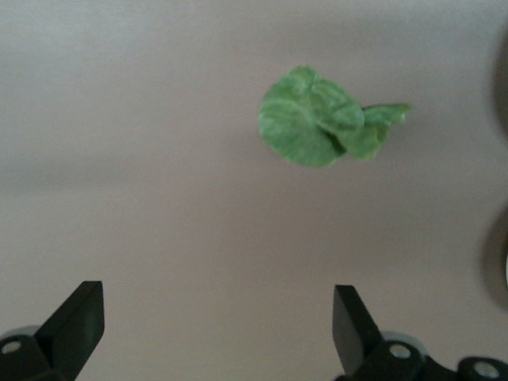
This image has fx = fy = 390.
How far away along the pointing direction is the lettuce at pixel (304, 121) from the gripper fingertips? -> Roughly 22 cm.
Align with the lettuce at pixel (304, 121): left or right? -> Right, no doubt.
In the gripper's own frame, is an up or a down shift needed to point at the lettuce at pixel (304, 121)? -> Move the gripper up.
